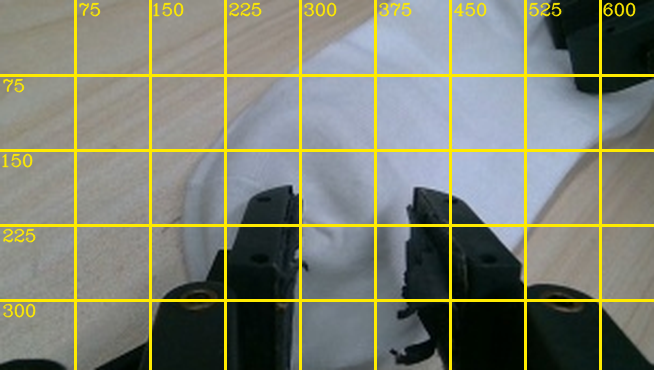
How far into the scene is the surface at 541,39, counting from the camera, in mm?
Approximately 180 mm.
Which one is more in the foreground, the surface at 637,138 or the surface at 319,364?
The surface at 319,364.
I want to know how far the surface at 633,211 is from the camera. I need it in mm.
Approximately 158 mm.
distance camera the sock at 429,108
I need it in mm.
Approximately 145 mm.
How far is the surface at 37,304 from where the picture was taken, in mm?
Approximately 96 mm.
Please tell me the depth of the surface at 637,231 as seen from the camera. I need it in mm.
Approximately 154 mm.
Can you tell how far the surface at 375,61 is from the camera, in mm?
Approximately 152 mm.
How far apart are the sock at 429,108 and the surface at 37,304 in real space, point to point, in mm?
Approximately 115 mm.
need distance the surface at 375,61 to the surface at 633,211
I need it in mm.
Approximately 100 mm.
